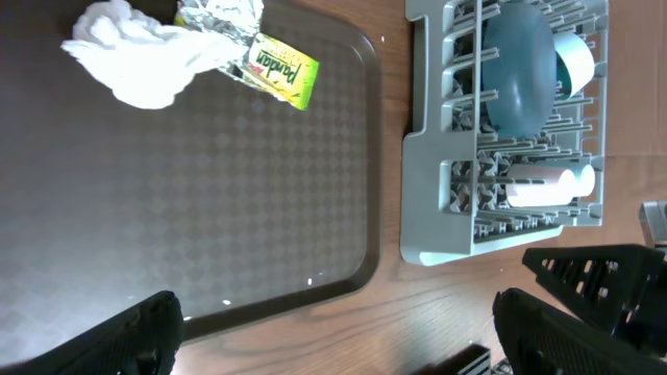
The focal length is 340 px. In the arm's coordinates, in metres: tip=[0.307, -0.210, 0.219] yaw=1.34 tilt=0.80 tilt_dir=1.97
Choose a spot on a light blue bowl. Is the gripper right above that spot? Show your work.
Light blue bowl: pixel (519, 73)
Spot straight below the gripper: (154, 224)
Offset right in the image: about 0.389 m
Offset up in the image: about 0.175 m
Image right, in the arm's axes = (cos(yaw), sin(yaw)) = (cos(1.34), sin(1.34)) = (0.229, 0.973)
Image up, in the arm's axes = (-sin(yaw), cos(yaw)) = (-0.973, 0.229)
Move = offset right * image right + offset up * image up = 0.389 * (0.229, 0.973) + 0.175 * (-0.973, 0.229) = (-0.081, 0.419) m
New position = tip + move = (0.307, -0.210) + (-0.081, 0.419) = (0.226, 0.209) m
Length of the move = sqrt((-0.081)^2 + 0.419^2) = 0.427 m
Lined up (within 0.02 m)? 0.427 >= 0.02, so no
